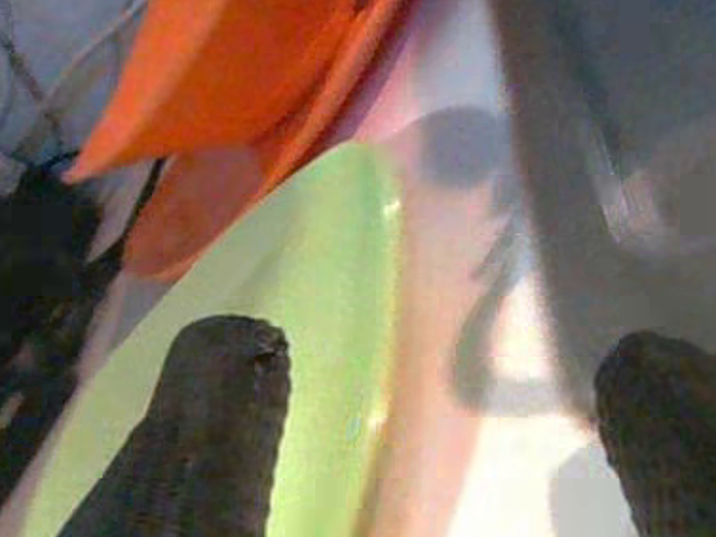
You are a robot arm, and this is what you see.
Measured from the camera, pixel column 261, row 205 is 271 millimeters away.
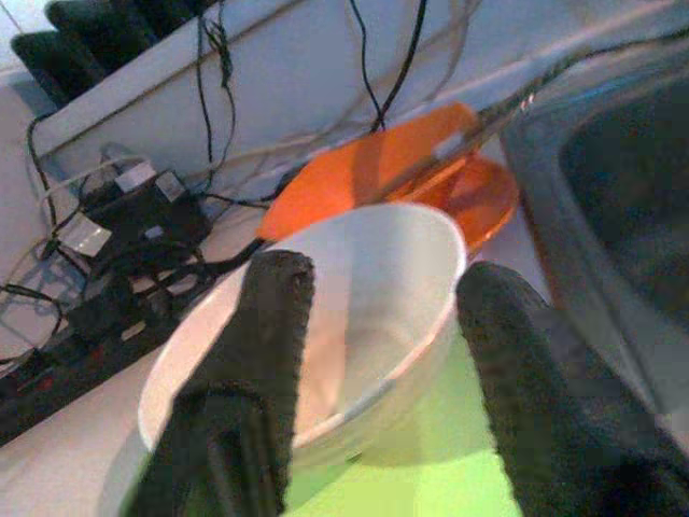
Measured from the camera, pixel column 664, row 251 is 410 millimeters away.
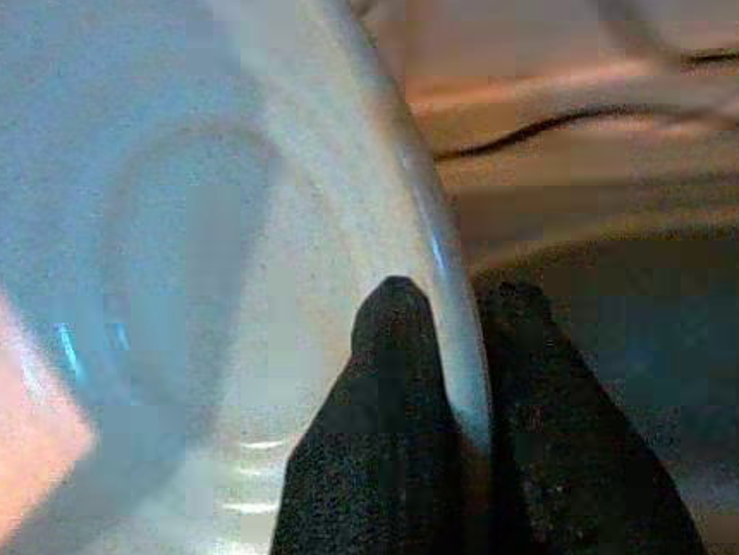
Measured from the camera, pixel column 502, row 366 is 72 millimeters away.
